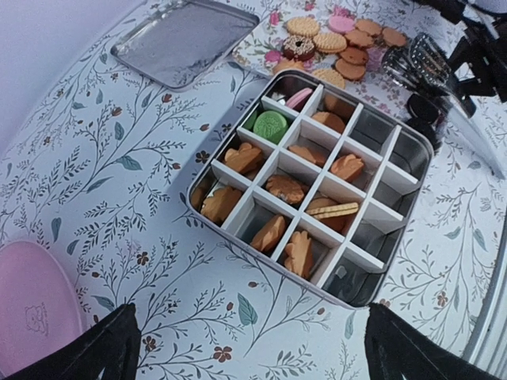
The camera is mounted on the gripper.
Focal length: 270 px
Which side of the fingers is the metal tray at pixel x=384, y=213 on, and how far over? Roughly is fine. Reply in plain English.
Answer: 115 mm right.
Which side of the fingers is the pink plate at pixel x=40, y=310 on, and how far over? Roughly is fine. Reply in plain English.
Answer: 258 mm left.
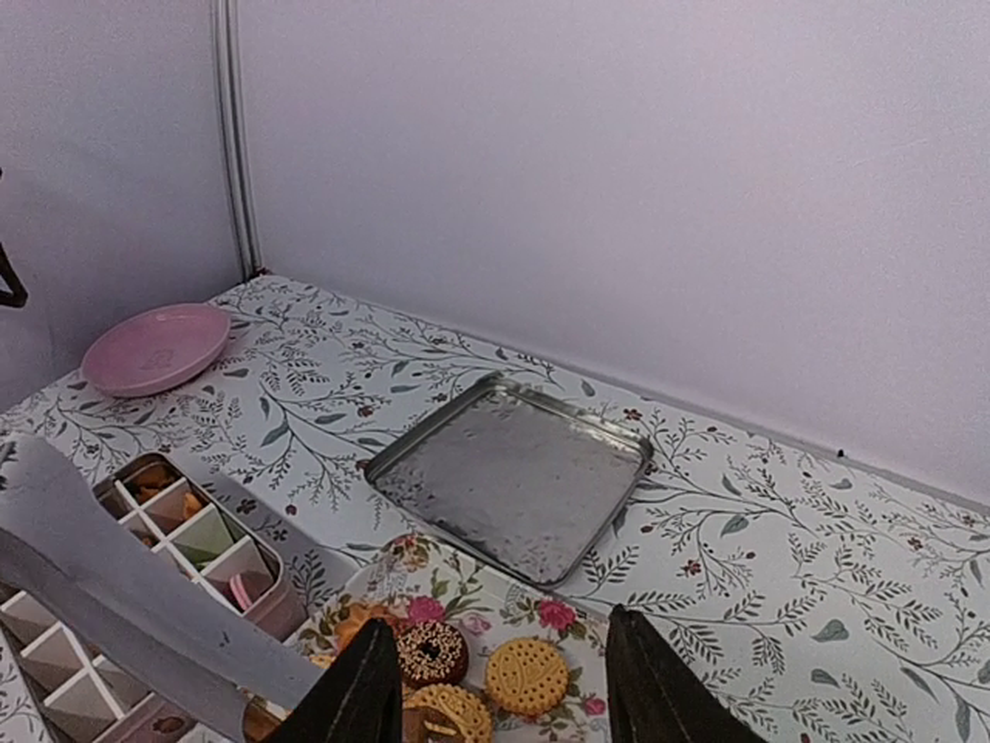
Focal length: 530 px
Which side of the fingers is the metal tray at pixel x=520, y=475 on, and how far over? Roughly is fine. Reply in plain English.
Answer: 19 mm right.
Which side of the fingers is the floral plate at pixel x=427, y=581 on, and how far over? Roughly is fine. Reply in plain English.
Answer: 47 mm left.
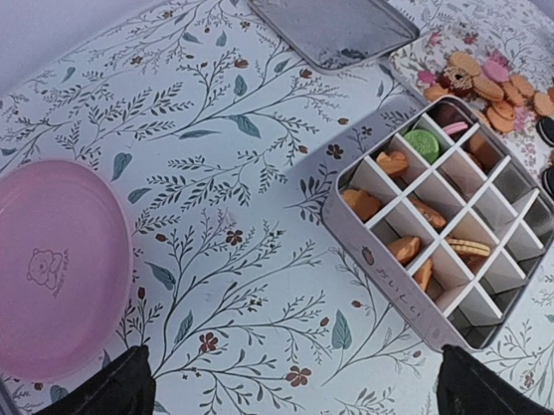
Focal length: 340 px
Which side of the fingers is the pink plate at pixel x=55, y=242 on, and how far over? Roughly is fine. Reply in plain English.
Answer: 218 mm left.
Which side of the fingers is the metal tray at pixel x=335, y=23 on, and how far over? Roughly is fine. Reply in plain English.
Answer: 53 mm right.
